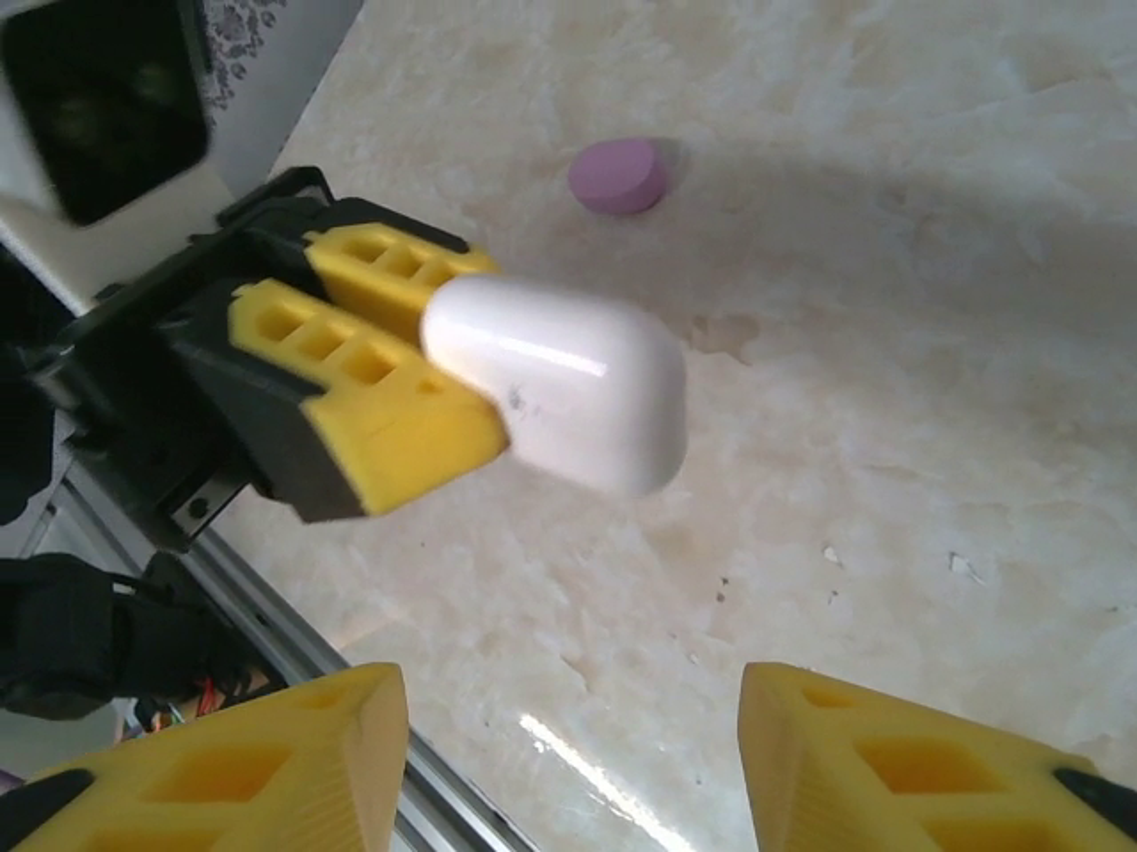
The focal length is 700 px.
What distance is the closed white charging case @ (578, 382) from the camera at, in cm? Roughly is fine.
13 cm

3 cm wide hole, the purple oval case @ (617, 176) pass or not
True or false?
false

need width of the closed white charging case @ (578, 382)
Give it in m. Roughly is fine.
0.04 m

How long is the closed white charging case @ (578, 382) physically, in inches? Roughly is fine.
2 in

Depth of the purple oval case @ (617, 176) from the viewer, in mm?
416 mm

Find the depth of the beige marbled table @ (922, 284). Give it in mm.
333 mm

